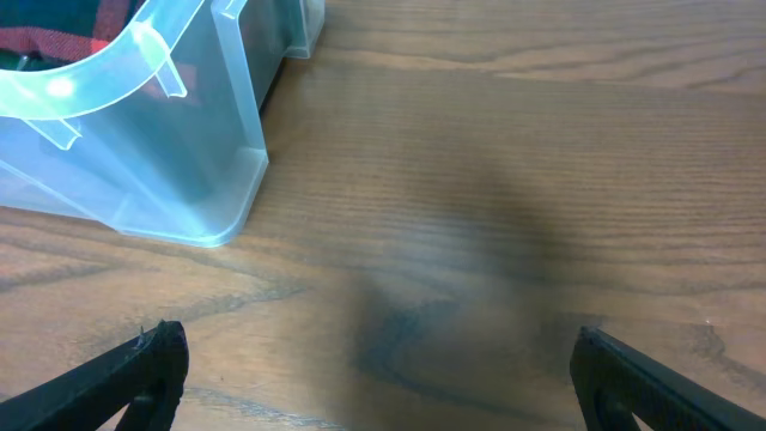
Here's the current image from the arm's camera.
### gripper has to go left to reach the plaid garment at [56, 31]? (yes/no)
yes

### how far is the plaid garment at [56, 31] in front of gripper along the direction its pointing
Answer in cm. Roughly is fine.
Something like 14 cm.

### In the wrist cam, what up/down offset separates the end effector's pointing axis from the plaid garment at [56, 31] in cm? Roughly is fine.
Moving 7 cm up aligns it.

